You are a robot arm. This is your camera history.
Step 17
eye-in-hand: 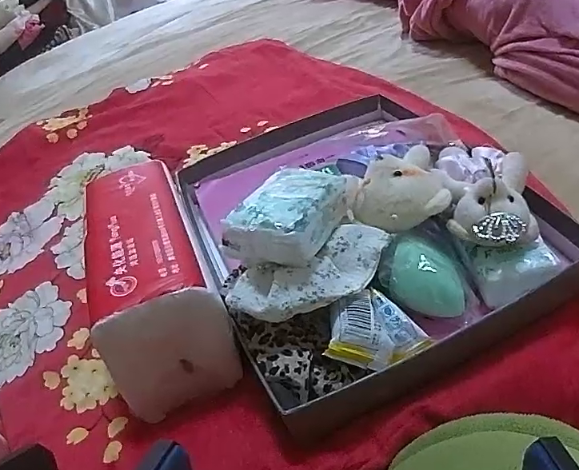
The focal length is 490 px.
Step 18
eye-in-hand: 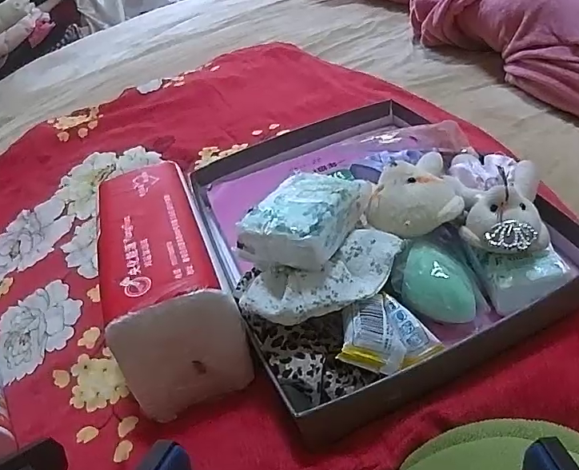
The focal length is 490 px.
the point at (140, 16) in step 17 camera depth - 62.3 in
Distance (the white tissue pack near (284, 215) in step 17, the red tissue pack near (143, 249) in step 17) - 3.6 in
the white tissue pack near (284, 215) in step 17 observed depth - 10.2 in
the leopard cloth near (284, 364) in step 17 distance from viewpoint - 9.9 in
